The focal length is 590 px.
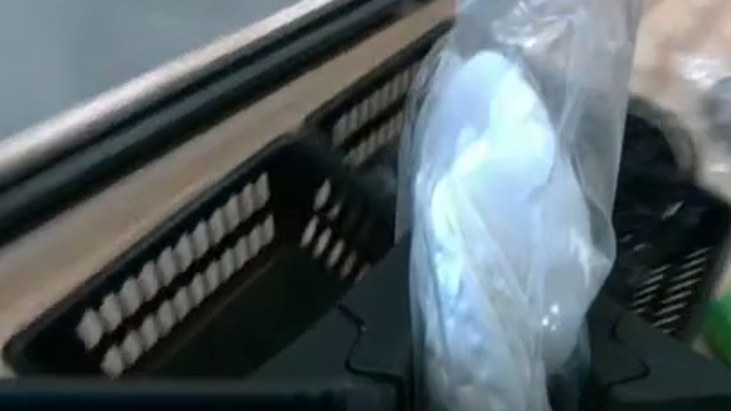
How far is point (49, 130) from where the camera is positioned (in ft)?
0.802

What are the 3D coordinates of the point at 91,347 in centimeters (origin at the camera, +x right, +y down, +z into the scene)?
(-8.3, 4.3, 18.5)

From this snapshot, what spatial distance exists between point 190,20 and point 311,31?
138.6cm

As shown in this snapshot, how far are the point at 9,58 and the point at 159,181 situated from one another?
1361 mm

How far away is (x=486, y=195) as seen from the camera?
0.233 feet

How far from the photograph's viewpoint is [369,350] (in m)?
0.065

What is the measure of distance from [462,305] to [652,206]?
0.683 feet

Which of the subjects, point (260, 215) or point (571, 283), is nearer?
point (571, 283)

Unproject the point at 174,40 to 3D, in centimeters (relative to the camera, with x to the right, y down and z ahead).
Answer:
(-48.9, -42.5, 150.8)

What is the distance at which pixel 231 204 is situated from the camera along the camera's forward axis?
0.210 meters

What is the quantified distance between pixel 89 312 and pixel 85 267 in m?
0.057

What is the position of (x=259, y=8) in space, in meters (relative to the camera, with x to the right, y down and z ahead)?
(-0.300, -0.560, 1.643)

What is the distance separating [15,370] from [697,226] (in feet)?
0.822

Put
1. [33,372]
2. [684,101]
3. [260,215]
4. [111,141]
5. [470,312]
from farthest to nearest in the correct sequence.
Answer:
[684,101]
[111,141]
[260,215]
[33,372]
[470,312]

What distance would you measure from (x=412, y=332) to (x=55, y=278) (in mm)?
198

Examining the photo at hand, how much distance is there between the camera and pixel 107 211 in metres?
0.243

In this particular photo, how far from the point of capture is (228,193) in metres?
0.207

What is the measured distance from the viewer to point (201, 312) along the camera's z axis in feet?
0.734

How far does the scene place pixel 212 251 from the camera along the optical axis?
0.213 meters

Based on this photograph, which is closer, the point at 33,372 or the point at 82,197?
the point at 33,372

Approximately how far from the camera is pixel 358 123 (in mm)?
246

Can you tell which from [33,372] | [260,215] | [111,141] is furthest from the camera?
[111,141]

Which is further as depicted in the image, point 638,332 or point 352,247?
point 352,247
